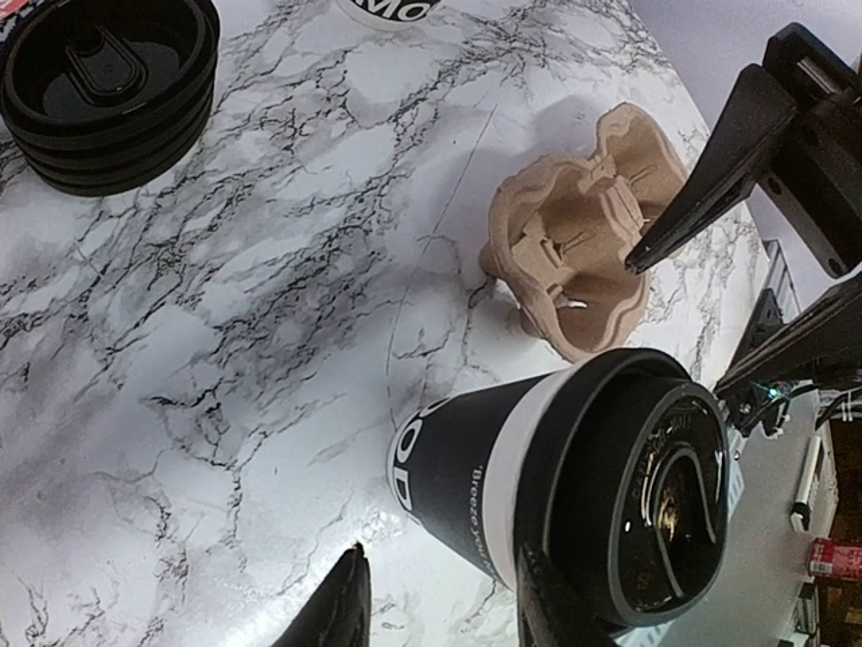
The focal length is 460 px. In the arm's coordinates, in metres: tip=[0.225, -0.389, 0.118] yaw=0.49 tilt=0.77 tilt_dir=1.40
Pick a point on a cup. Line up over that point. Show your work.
Cup: pixel (594, 464)
Where the gripper would land: (318, 490)
Offset right in the image ≈ 0.031 m
Offset up in the image ≈ 0.023 m
Image right, in the arm's axes = (cos(yaw), sin(yaw)) = (cos(0.49), sin(0.49)) = (0.882, 0.471)
Image up, in the arm's axes = (-sin(yaw), cos(yaw)) = (-0.471, 0.882)
Move = offset right * image right + offset up * image up = 0.031 * (0.882, 0.471) + 0.023 * (-0.471, 0.882) = (0.017, 0.035) m
Goal = tip + move = (0.225, -0.389) + (0.017, 0.035) = (0.242, -0.354) m
Length of the move = sqrt(0.017^2 + 0.035^2) = 0.039 m
Lined up already (within 0.02 m)? 0.039 >= 0.02, so no
